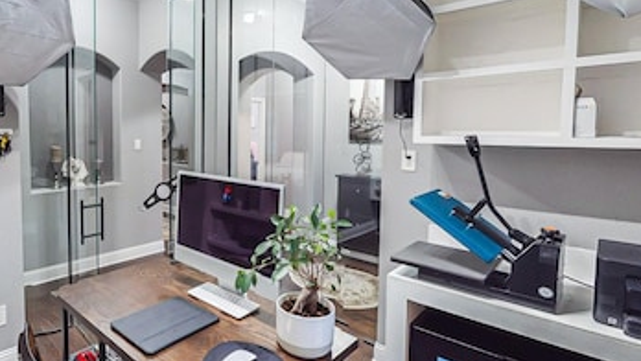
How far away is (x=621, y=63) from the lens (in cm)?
196

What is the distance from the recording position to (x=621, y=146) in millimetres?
1879

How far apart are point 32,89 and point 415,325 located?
2.75 m

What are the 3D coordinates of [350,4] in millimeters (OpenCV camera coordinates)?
(111, -827, 1910)

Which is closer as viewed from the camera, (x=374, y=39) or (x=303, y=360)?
(x=303, y=360)

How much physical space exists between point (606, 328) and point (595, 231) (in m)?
0.61

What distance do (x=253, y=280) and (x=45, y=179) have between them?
86.9 inches

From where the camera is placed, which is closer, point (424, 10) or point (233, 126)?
point (424, 10)

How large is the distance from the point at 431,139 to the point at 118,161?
127 inches

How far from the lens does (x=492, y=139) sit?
2.09 metres

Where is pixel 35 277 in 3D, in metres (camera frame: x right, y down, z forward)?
(-2.20, 0.76, 2.71)

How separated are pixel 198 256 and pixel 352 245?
8.98ft

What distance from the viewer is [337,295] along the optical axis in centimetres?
362

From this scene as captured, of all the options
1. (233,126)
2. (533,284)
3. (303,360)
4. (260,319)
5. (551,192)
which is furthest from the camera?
(233,126)

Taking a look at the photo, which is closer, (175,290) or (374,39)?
(175,290)

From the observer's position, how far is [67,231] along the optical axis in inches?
105

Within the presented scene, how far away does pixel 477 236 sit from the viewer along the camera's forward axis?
6.31 ft

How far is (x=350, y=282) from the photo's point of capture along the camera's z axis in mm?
3935

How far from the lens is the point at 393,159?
8.77ft

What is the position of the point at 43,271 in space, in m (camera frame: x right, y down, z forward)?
(-2.17, 0.73, 2.75)

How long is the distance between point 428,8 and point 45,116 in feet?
8.39

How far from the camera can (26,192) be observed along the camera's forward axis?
2418 mm

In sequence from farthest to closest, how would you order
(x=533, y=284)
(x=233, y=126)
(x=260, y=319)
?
(x=233, y=126), (x=533, y=284), (x=260, y=319)
